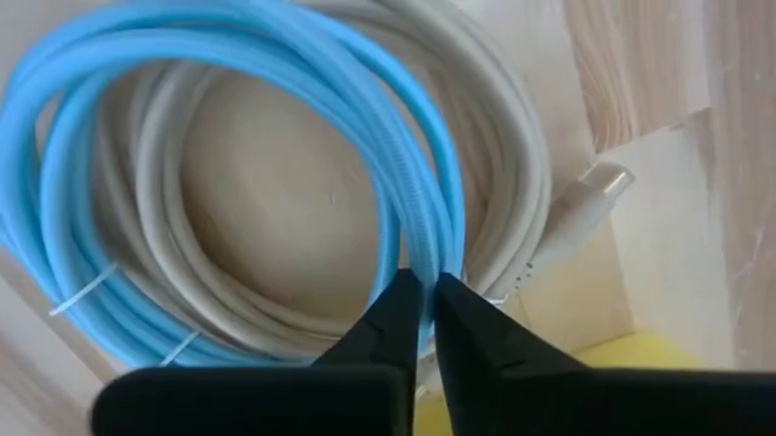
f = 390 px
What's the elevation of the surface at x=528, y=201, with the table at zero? Its height is 19 millimeters.
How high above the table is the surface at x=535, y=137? It's 15 millimeters up.
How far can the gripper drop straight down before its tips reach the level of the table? The drop is 45 millimeters.
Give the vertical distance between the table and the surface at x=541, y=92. It's 0 millimeters up.
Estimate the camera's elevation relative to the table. The camera is at 138 millimeters.
